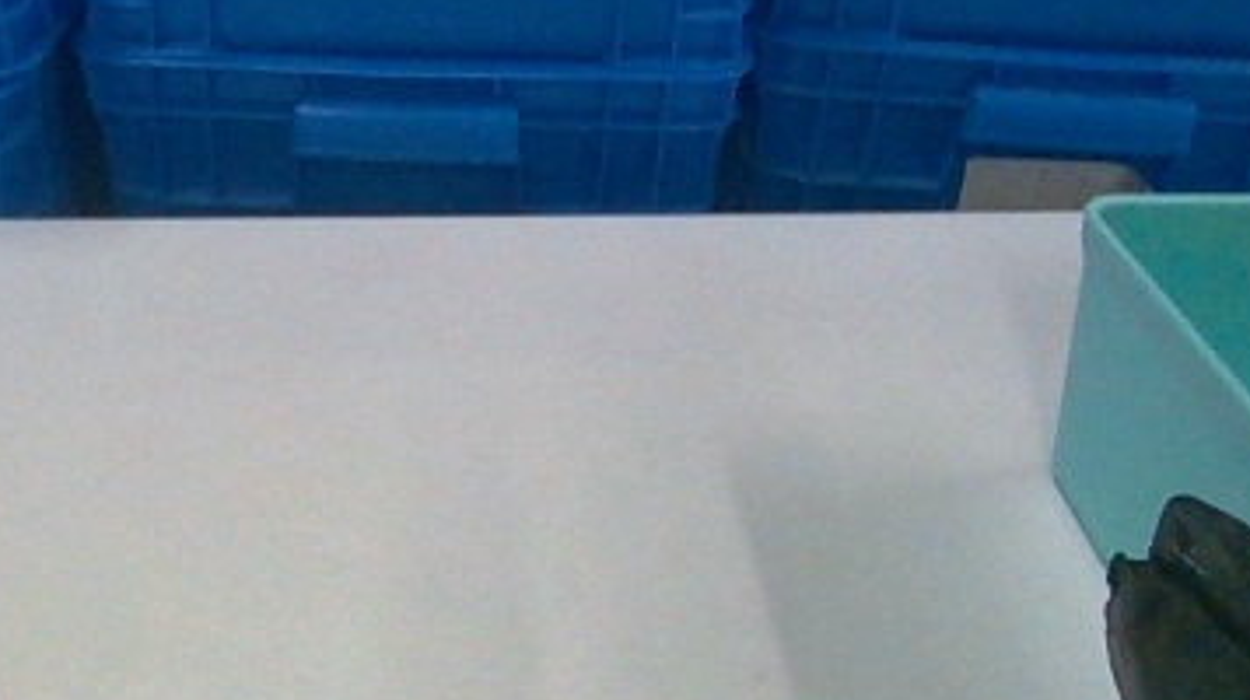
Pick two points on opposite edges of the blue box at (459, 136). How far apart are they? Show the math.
Real size ≈ 28.7 cm
Endpoints: (104, 127), (720, 144)
Apparent size = √((720 − 104)² + (144 − 127)²) = 616 px
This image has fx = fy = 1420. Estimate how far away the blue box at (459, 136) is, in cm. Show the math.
Distance from the camera = focal length × real size / apparent size = 1420 × 28.7 / 616 = 66.2 cm
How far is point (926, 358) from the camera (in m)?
0.534
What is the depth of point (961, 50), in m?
0.665
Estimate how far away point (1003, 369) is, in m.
0.527
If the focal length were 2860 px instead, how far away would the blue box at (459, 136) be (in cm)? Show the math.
Distance from the camera = focal length × real size / apparent size = 2860 × 28.7 / 616 = 133.2 cm
